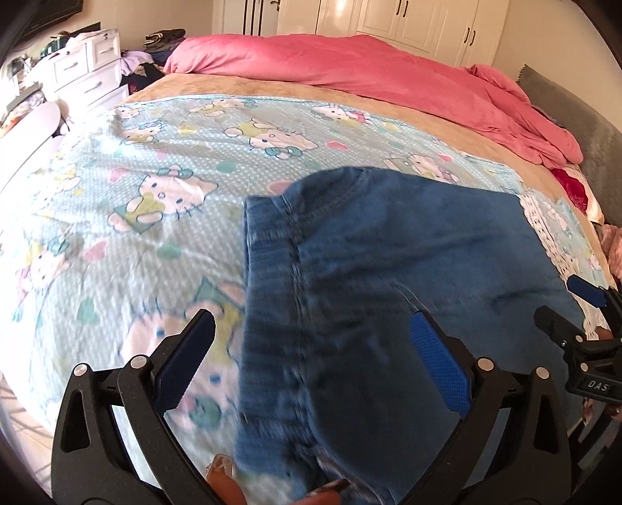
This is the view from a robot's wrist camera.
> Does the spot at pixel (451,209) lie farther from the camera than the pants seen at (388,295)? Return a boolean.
True
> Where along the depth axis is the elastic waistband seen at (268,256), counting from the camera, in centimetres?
About 17.1cm
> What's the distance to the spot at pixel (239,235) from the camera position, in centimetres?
About 20.2cm
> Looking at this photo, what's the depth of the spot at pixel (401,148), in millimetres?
About 355mm
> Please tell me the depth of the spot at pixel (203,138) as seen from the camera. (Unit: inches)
About 11.4in
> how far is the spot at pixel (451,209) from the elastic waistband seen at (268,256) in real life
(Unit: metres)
About 0.227m
